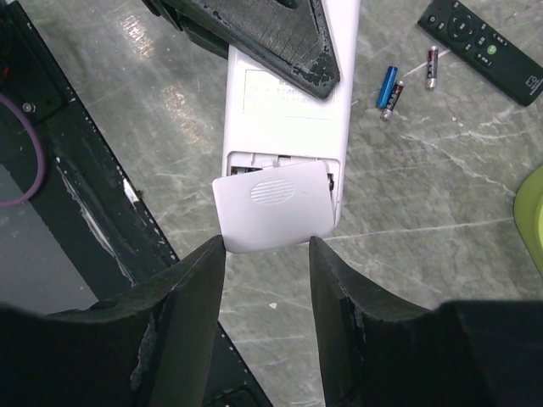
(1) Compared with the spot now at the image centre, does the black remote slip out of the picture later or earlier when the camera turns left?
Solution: Earlier
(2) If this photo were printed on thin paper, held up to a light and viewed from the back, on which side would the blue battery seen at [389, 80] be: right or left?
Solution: Left
